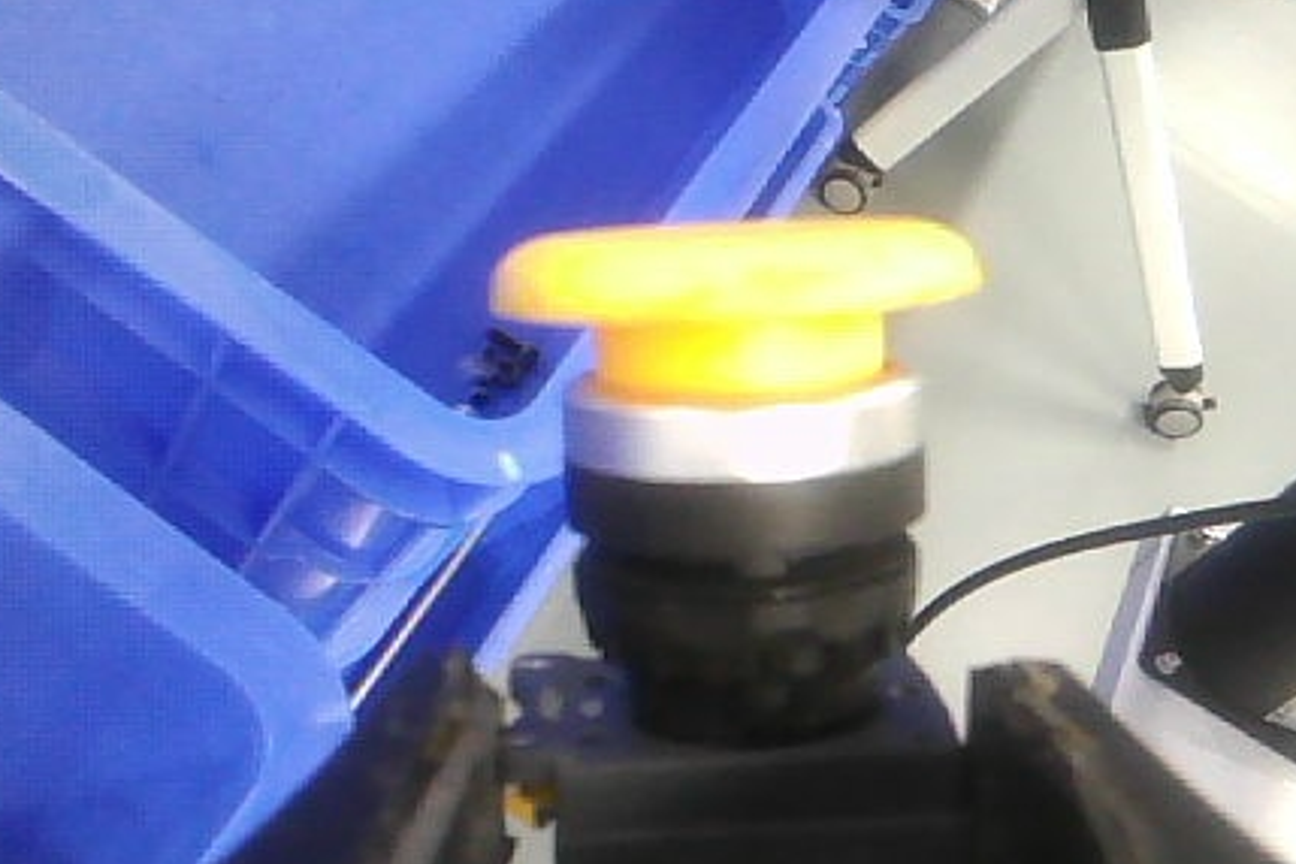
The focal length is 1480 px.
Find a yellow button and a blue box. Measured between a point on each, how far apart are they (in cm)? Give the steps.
Yellow button: pixel (705, 309), depth ≈ 9.8 cm
Blue box: pixel (146, 209), depth ≈ 27.9 cm
Gap across the image ≈ 11.2 cm
Depth gap = 27.9 − 9.8 = 18.1 cm
Distance = √(gap across the image² + depth gap²) = √(11.2² + 18.1²) = 21.3 cm
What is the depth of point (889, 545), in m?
0.108
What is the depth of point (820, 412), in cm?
9.9
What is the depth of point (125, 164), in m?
0.468
